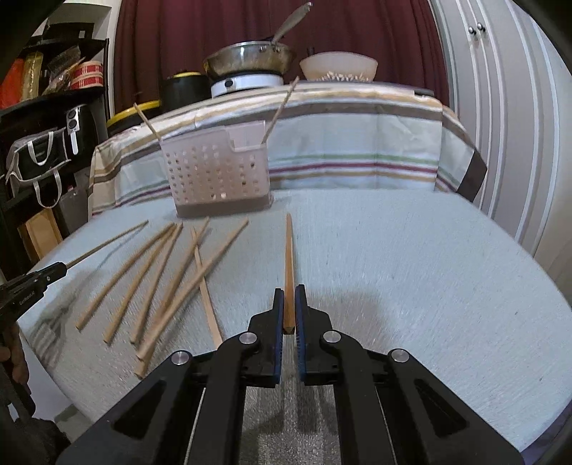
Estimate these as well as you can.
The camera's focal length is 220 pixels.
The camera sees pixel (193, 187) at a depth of 34 cm.
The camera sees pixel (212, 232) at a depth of 30 cm.
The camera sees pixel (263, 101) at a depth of 44 cm.
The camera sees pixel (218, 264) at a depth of 23 cm.
